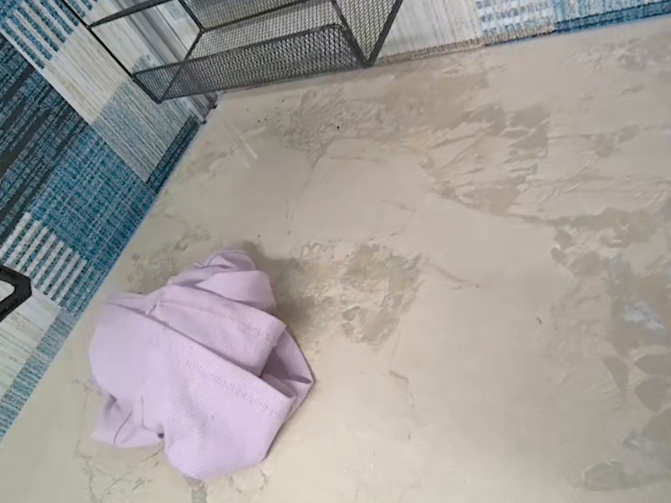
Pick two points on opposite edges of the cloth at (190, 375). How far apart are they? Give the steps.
Physical size ~ 14.9 cm
Edge pixels: (155, 291), (231, 473)
Size in the image = sqrt((231 - 155)**2 + (473 - 291)**2) = 197 px
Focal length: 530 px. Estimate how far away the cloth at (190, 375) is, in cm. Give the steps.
Depth = focal length * physical size / size in the image = 530 * 14.9 / 197 = 40.1 cm
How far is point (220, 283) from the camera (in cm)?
42.5
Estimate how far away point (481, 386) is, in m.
0.328
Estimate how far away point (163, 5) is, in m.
0.692
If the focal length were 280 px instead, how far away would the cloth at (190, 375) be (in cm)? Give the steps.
Depth = focal length * physical size / size in the image = 280 * 14.9 / 197 = 21.2 cm
